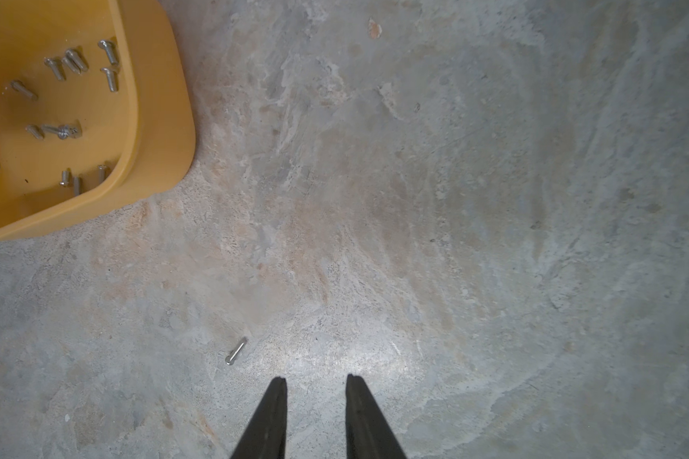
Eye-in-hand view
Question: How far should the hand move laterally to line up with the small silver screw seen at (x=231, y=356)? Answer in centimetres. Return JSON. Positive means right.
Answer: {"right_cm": -7.1}

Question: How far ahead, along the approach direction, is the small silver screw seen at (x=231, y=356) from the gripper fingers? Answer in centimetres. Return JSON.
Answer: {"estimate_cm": 9.0}

